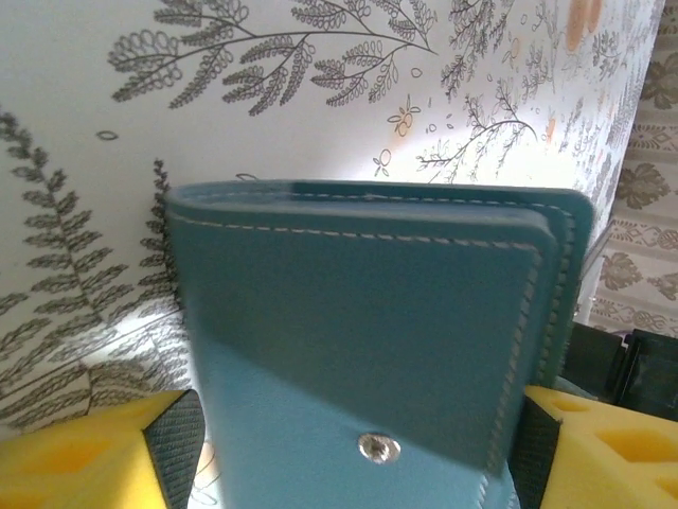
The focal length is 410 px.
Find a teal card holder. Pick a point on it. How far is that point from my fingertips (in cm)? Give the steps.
Where the fingertips would meet: at (350, 406), depth: about 9.4 cm
Teal card holder: at (360, 339), depth: about 7.8 cm
Forward = object depth - fingertip depth = 7.8 - 9.4 = -1.6 cm
Right of the fingertips: about 0.2 cm
Down from the fingertips: about -1.8 cm
Total distance = sqrt(forward^2 + right^2 + down^2) = sqrt((-1.6)^2 + 0.2^2 + (-1.8)^2) = 2.4 cm
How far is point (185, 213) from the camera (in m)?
0.08
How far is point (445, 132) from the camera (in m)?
0.16
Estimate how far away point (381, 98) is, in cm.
12.8
